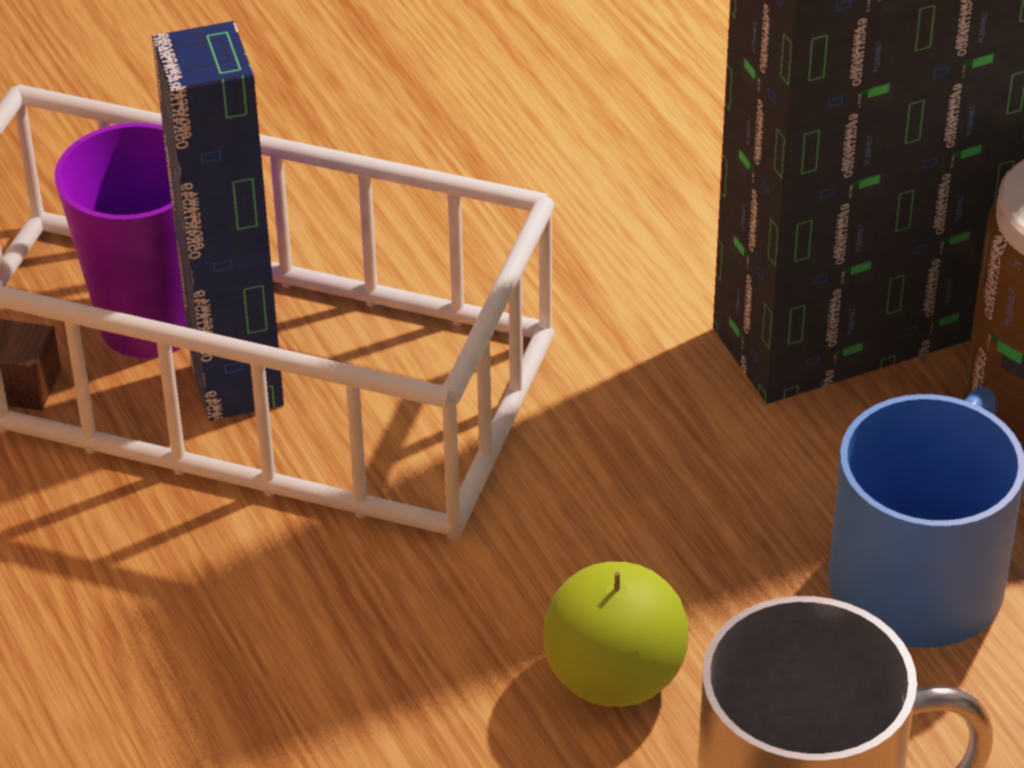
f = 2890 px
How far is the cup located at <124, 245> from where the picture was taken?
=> About 1.39 m
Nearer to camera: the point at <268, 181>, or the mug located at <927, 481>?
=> The mug located at <927, 481>
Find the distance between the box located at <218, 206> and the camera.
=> About 1.33 m
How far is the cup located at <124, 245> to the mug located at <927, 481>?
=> About 0.40 m
